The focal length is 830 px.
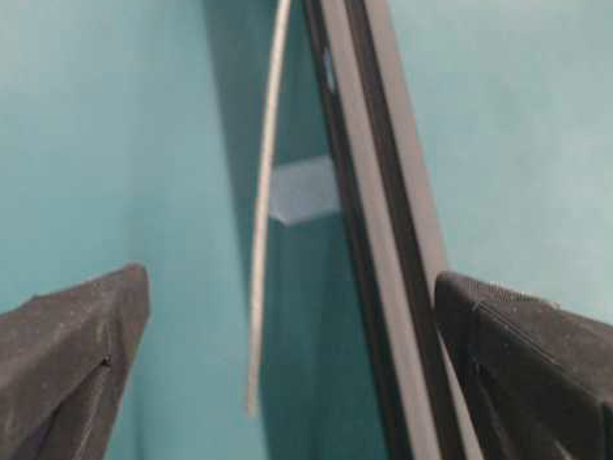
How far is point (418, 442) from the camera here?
7.22 inches

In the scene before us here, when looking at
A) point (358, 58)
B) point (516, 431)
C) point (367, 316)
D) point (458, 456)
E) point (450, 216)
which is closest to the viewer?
point (516, 431)

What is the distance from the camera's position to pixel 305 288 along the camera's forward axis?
0.777 feet

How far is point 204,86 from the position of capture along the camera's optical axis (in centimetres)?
25.7

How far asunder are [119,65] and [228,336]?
0.092 metres

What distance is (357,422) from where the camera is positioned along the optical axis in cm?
22.3

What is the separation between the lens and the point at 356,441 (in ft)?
0.727

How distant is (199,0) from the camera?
270mm

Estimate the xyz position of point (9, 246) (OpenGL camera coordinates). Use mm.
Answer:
(-82, -4, -226)

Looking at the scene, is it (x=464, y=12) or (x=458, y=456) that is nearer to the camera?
(x=458, y=456)

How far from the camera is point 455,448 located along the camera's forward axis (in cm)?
18.4

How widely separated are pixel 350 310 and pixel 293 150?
0.174 feet

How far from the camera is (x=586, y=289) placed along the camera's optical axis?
0.832ft

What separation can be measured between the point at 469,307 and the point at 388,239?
2.60 inches

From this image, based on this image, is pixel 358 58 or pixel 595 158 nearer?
pixel 358 58

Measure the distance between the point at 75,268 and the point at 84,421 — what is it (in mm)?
92

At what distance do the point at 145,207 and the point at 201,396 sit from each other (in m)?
0.058

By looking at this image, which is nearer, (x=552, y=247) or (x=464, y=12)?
(x=552, y=247)

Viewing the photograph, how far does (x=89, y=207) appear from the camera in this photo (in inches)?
9.26

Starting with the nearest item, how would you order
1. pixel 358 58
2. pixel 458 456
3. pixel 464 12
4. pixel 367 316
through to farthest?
pixel 458 456, pixel 367 316, pixel 358 58, pixel 464 12

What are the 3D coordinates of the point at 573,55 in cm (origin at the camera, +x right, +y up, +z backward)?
(9.1, 6.0, -29.0)

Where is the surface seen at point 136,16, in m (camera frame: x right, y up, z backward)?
(-0.054, 0.068, -0.263)

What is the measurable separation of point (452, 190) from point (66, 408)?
0.508 ft
